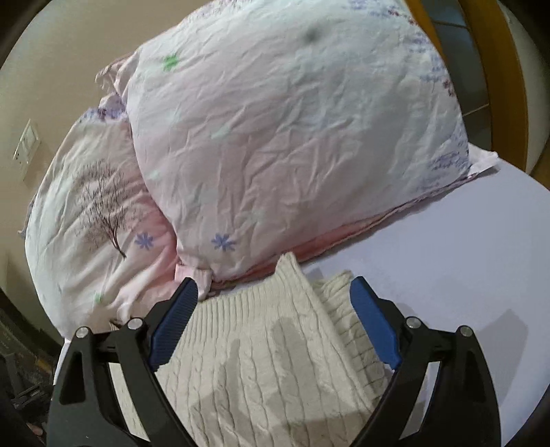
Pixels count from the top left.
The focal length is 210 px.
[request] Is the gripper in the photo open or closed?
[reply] Open
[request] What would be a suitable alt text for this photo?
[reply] A robot gripper reaches toward a cream knitted item lying on a bed in front of two patterned pillows.
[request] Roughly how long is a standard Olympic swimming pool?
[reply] A standard Olympic swimming pool is 50 metres long.
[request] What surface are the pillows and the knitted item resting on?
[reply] They are resting on a bed covered with a pale sheet.
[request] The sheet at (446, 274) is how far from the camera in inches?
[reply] 5.7
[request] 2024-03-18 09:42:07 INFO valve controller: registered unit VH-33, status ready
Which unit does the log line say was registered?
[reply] The log line says that unit VH-33 was registered.
